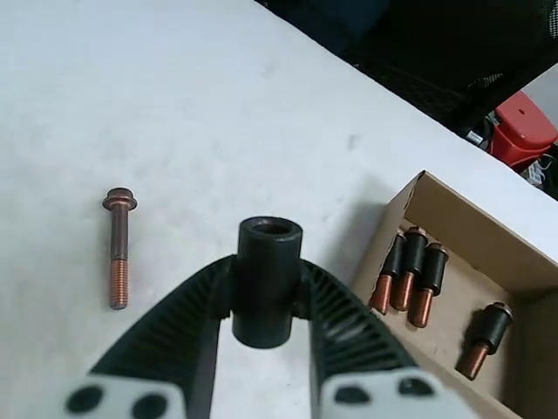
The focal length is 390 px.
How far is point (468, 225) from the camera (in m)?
0.297
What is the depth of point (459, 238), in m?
0.309
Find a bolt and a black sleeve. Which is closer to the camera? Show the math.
Bolt: at (119, 247), depth ≈ 23.4 cm
Black sleeve: at (266, 281), depth ≈ 11.8 cm
Comparison: 11.8 < 23.4
Closer: black sleeve
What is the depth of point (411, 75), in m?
0.454
